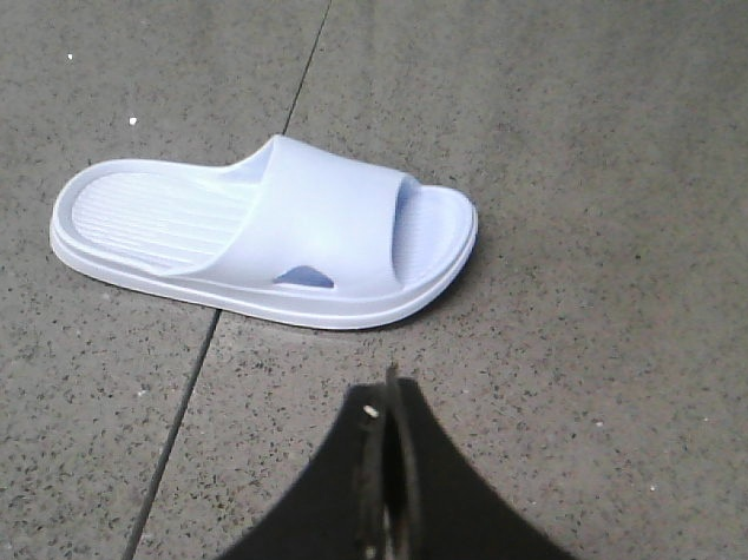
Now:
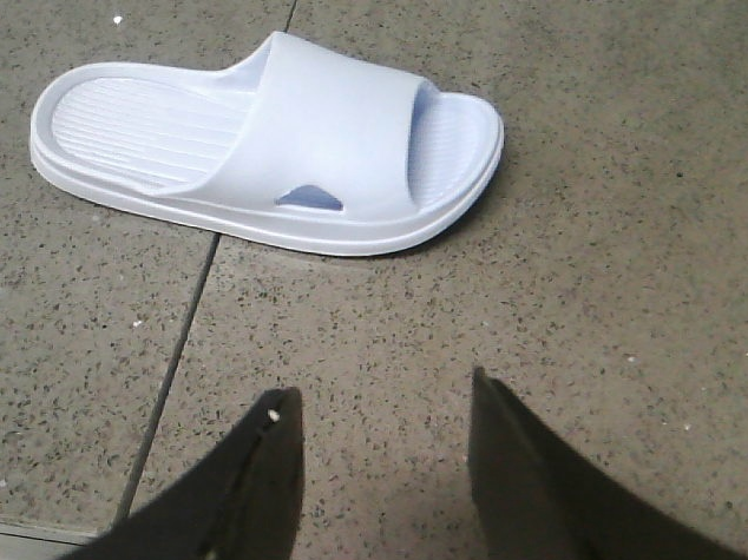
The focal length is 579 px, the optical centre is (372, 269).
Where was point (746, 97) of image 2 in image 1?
[694, 188]
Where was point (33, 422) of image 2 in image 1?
[39, 487]
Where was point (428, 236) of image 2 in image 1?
[412, 311]
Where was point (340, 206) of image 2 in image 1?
[331, 284]
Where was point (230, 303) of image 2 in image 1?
[228, 374]
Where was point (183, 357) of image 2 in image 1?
[183, 425]
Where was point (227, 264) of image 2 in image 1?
[226, 338]
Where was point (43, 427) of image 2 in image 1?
[48, 491]
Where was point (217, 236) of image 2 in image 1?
[218, 312]
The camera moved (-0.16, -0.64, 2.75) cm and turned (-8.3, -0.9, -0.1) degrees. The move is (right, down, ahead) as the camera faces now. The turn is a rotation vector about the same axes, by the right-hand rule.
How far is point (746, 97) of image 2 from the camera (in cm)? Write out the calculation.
Match in image 1: (694, 188)
Lens distortion: small
Corrected for the turn = (694, 188) rotated by (8.3, 0.9, 0.1) degrees = (717, 100)
Shift in x = 717 - 746 = -29 px
Pixels from centre = 717 - 372 = 345 px
Depth = (focal length · move right - pixels from centre · move ahead) / shift = (579 · (-0.16) - 345 · 2.75) / (-29) = (-92.64 - 948.75) / (-29) = -1041.39 / (-29) = 35.9 cm
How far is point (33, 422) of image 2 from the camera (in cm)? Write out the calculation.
Match in image 1: (39, 487)
Lens distortion: small
Corrected for the turn = (39, 487) rotated by (8.3, 0.9, 0.1) degrees = (64, 394)
Shift in x = 64 - 33 = 31 px
Pixels from centre = 64 - 372 = -308 px
Depth = (focal length · move right - pixels from centre · move ahead) / shift = (579 · (-0.16) - (-308) · 2.75) / 31 = (-92.64 - (-847)) / 31 = 754.36 / 31 = 24.3 cm
